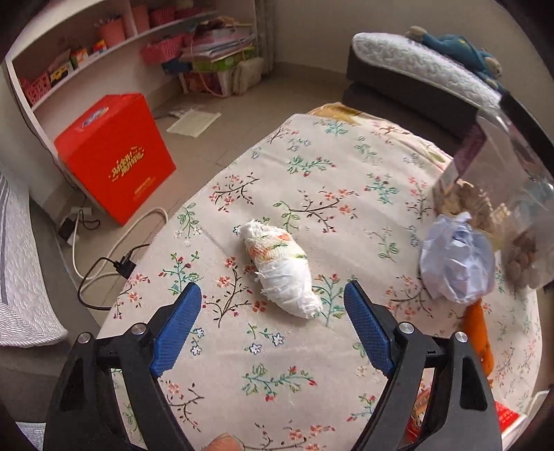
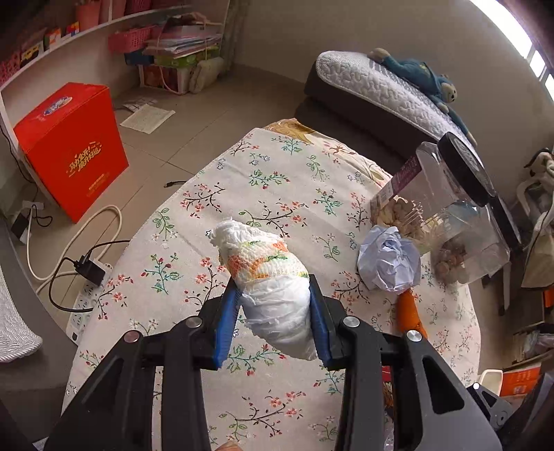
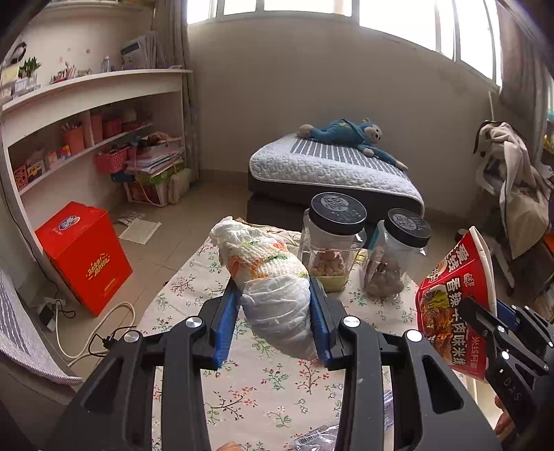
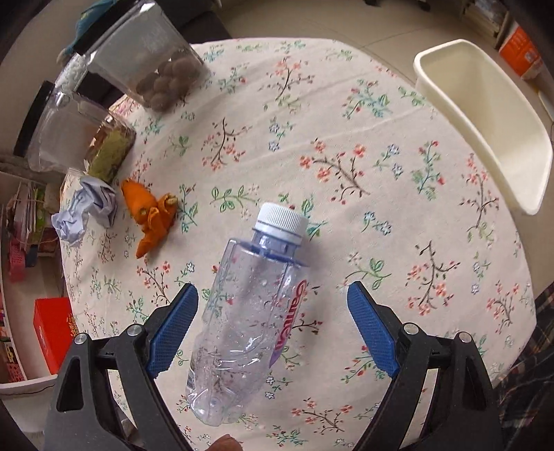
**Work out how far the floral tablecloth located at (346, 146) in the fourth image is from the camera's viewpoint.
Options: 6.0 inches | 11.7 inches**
6.0 inches

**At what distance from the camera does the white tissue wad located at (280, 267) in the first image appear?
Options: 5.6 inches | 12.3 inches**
5.6 inches

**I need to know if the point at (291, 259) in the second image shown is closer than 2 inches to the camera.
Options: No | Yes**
No

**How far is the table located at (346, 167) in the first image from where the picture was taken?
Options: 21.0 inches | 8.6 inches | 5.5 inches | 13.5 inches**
8.6 inches

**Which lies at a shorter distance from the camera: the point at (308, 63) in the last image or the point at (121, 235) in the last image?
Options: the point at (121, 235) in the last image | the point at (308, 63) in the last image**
the point at (308, 63) in the last image

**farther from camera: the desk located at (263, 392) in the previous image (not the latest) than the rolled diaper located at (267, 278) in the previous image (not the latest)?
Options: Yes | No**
Yes

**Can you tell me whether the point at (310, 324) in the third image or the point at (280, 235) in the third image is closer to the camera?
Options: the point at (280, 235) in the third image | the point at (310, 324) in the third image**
the point at (310, 324) in the third image

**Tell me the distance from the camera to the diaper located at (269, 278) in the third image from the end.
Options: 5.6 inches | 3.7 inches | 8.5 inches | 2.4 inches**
3.7 inches

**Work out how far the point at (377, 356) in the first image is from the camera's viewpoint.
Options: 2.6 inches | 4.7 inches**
2.6 inches

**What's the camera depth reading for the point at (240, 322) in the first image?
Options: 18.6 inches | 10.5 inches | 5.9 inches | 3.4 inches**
5.9 inches

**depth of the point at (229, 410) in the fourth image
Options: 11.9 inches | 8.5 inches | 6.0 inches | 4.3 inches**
4.3 inches

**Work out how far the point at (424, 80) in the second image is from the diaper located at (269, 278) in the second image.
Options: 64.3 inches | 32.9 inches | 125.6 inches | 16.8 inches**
32.9 inches

